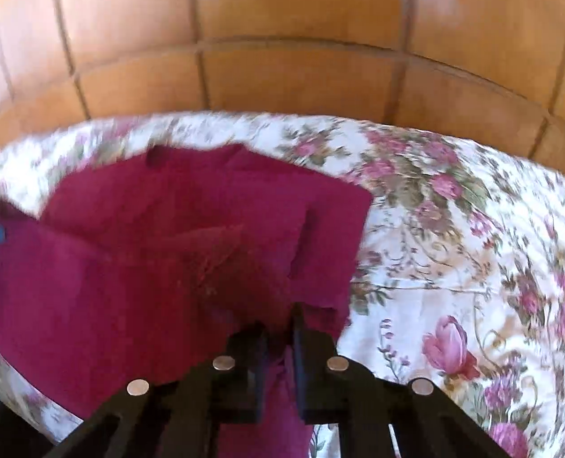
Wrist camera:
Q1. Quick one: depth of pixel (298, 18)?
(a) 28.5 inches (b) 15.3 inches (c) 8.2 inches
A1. b

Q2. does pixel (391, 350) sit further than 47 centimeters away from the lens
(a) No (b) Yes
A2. a

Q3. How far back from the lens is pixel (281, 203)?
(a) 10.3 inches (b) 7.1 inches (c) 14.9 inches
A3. a

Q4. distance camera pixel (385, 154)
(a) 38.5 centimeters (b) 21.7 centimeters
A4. a

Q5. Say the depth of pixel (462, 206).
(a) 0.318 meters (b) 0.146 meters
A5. a

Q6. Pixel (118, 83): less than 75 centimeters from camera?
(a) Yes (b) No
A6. a

